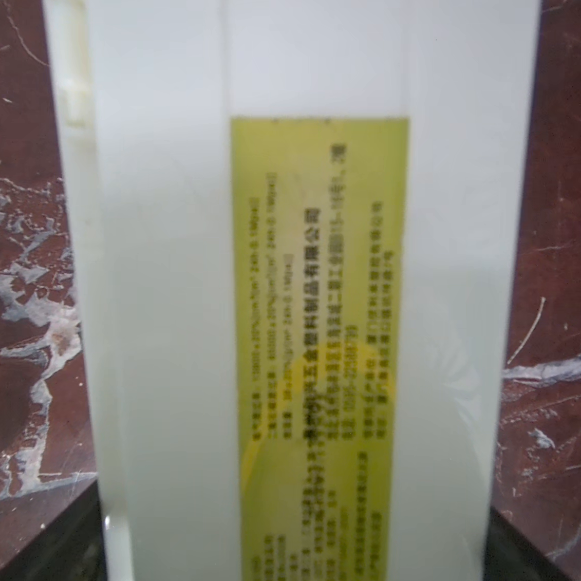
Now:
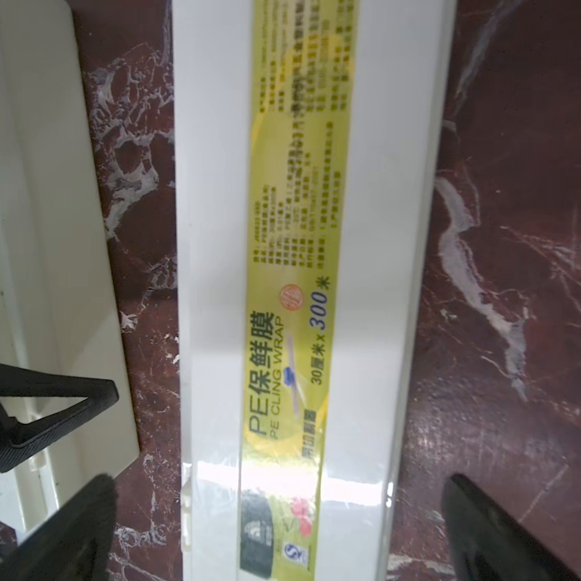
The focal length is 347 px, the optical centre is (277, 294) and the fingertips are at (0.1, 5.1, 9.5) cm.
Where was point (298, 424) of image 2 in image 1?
out of view
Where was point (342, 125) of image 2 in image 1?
[382, 455]
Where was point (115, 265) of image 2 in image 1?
out of view
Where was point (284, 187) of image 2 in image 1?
[298, 534]
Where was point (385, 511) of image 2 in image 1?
out of view
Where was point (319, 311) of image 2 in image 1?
out of view
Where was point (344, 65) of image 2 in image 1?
[381, 384]
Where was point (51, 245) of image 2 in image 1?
out of view
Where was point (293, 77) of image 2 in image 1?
[304, 395]
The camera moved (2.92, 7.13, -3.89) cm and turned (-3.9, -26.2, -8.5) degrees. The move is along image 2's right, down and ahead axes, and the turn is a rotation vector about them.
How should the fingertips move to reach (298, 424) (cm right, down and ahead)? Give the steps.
Same point in image 1: out of view, so can't triangulate
Estimated depth: about 11.9 cm
Right of the camera: about 0.7 cm
Down from the camera: about 4.2 cm
Offset = (right, down, depth) - fingertips = (0.7, 4.2, 11.9) - (0.1, 5.1, 9.5) = (0.6, -0.9, 2.4) cm
Would closing now pinch that exact spot? no
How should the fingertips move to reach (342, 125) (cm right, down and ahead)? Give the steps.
Same point in image 1: (382, 455)
Lens distortion: small
Without the rotation = (382, 455) rotated by (3.9, 26.2, 8.5) degrees = (557, 497)
Disparity in y = 497 - 125 = 372 px
Pixels from centre = 497 - 294 = 203 px
Depth = (focal length * move down - pixels from centre * move ahead) / disparity = (347 * 7.13 - 203 * (-3.89)) / 372 = (2474.11 - (-789.67)) / 372 = 3263.78 / 372 = 8.8 cm
Right of the camera: about 1.7 cm
Down from the camera: about -4.0 cm
Offset = (right, down, depth) - fingertips = (1.7, -4.0, 8.8) - (0.1, 5.1, 9.5) = (1.6, -9.1, -0.7) cm
Would closing now pinch that exact spot? no
